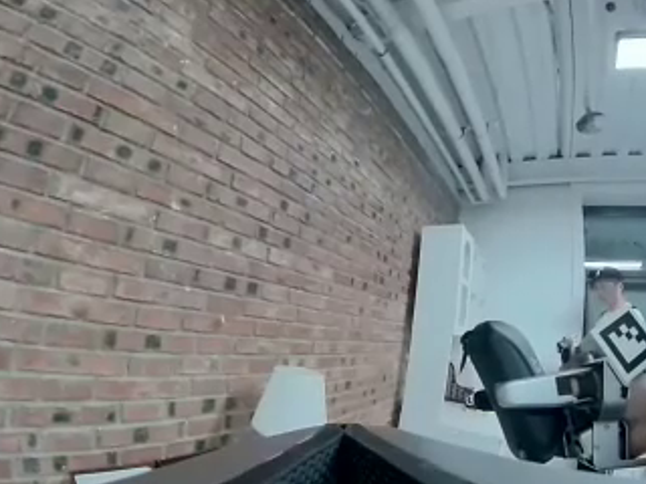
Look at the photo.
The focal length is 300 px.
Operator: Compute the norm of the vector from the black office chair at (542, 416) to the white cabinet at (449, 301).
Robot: About 1534 mm
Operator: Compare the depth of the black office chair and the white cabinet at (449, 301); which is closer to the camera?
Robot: The black office chair
